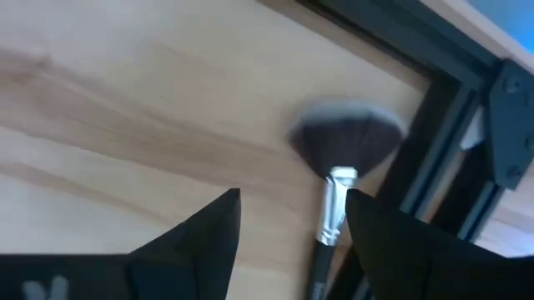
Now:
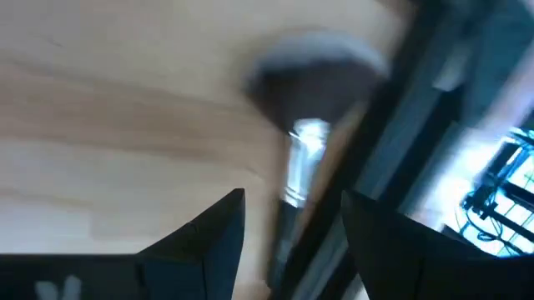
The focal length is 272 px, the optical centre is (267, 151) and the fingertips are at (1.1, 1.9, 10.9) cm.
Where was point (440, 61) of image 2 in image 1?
[460, 125]
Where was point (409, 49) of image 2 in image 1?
[428, 114]
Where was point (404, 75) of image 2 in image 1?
[428, 136]
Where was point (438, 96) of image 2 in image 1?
[465, 155]
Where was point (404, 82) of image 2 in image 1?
[430, 142]
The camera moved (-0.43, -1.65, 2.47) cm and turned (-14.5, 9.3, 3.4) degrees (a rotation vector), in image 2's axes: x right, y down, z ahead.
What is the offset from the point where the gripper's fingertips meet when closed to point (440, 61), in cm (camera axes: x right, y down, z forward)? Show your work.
Same point in image 1: (460, 125)
Lens distortion: small
Corrected for the turn = (460, 125) rotated by (14.5, -9.3, -3.4) degrees = (405, 48)
Disparity in x = 405 − 440 = -35 px
Pixels from centre = 405 − 267 = 138 px
Depth = (focal length × move right − pixels from centre × move ahead) ÷ disparity = (272 × (-0.43) − 138 × 2.47) ÷ (-35) = (-116.96 − 340.86) ÷ (-35) = -457.82 ÷ (-35) = 13.1 cm
Right of the camera = (x − centre x) × depth ÷ focal length = (440 − 267) × 13.1 ÷ 272 = 8.3 cm
Down from the camera = (y − centre y) × depth ÷ focal length = (61 − 151) × 13.1 ÷ 272 = -4.3 cm
Offset = (right, down, depth) − fingertips = (8.3, -4.3, 13.1) − (1.1, 1.9, 10.9) = (7.2, -6.2, 2.2) cm
Between the fingers? no
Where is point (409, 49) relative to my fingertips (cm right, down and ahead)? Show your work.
Same point in image 1: (428, 114)
Lens distortion: small
Corrected for the turn = (428, 114) rotated by (14.5, -9.3, -3.4) degrees = (378, 37)
Disparity in x = 378 − 409 = -31 px
Pixels from centre = 378 − 267 = 111 px
Depth = (focal length × move right − pixels from centre × move ahead) ÷ disparity = (272 × (-0.43) − 111 × 2.47) ÷ (-31) = (-116.96 − 274.17) ÷ (-31) = -391.13 ÷ (-31) = 12.6 cm
Right of the camera = (x − centre x) × depth ÷ focal length = (409 − 267) × 12.6 ÷ 272 = 6.6 cm
Down from the camera = (y − centre y) × depth ÷ focal length = (49 − 151) × 12.6 ÷ 272 = -4.7 cm
Offset = (right, down, depth) − fingertips = (6.6, -4.7, 12.6) − (1.1, 1.9, 10.9) = (5.5, -6.6, 1.7) cm
Between the fingers? no
